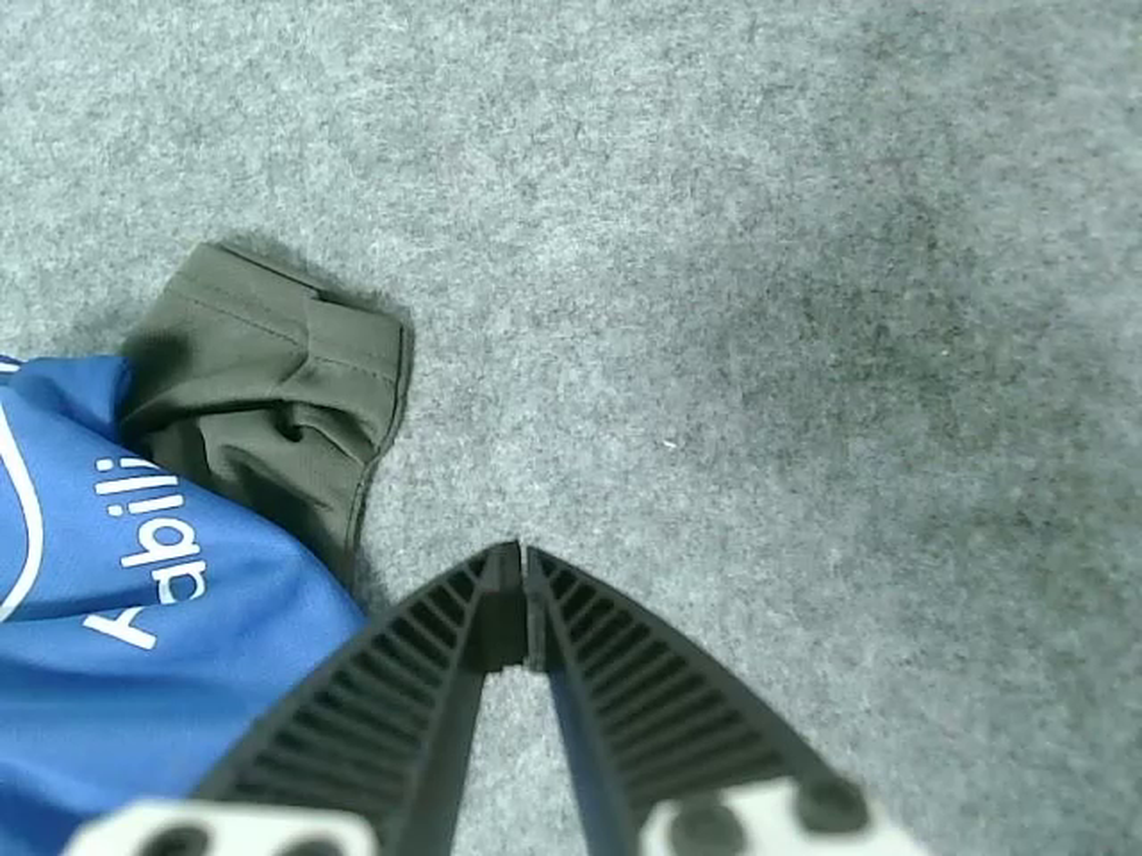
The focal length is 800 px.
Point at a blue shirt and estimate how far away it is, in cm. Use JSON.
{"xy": [145, 662], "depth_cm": 20.2}
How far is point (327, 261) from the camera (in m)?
0.242
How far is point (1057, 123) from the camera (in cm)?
20.6
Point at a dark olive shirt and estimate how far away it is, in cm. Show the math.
Pixel: (277, 382)
Opposite edges: (152, 308), (381, 457)
Apparent size = √((381 - 152)² + (457 - 308)²) = 273 px
Physical size ≈ 8.3 cm
Distance from the camera = focal length × physical size / apparent size = 800 × 8.3 / 273 = 24.3 cm
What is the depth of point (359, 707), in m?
0.091
